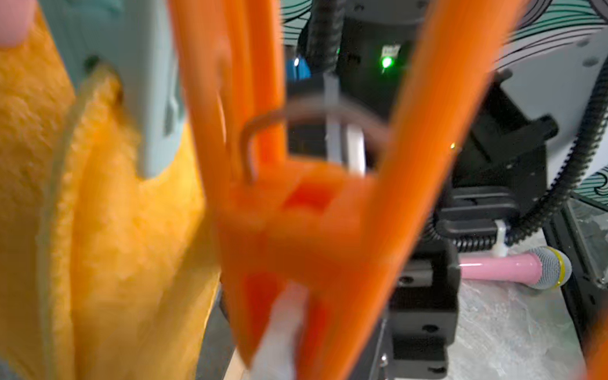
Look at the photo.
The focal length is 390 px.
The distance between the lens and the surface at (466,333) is 0.462 m.
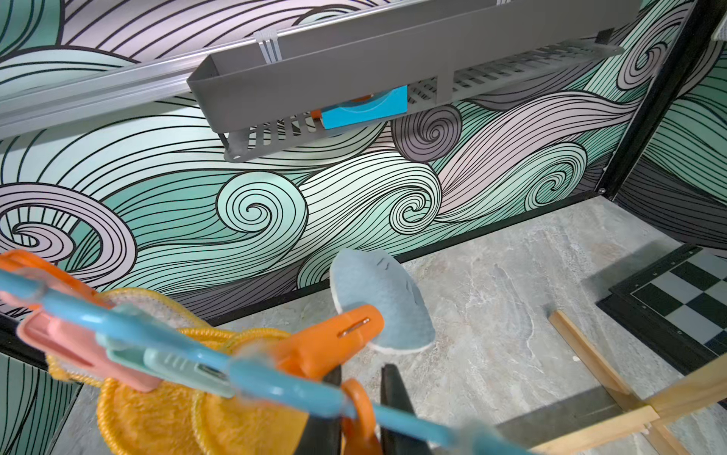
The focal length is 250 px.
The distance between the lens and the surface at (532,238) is 0.531 m.
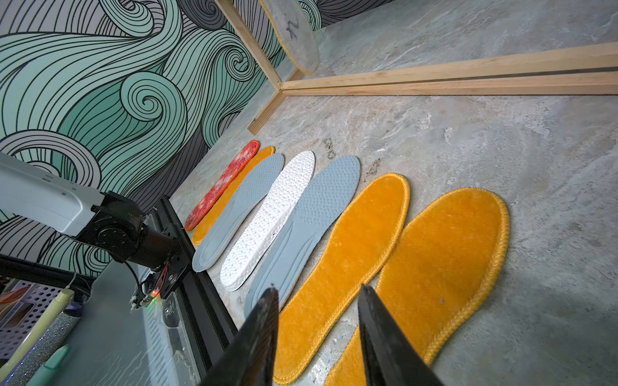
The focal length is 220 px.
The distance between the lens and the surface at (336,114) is 0.411 m.
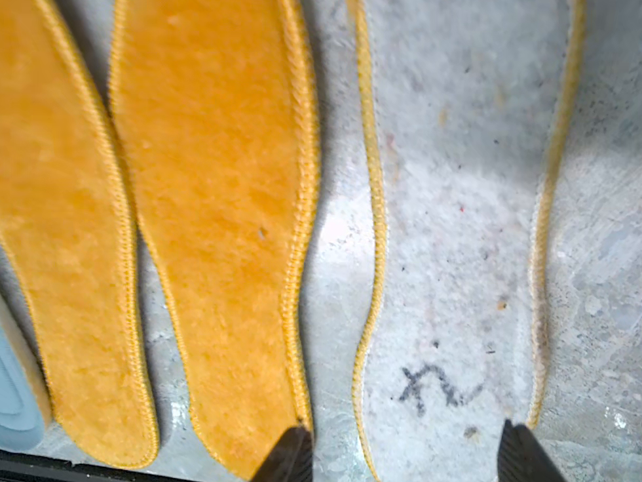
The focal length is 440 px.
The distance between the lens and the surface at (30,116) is 0.187 m.
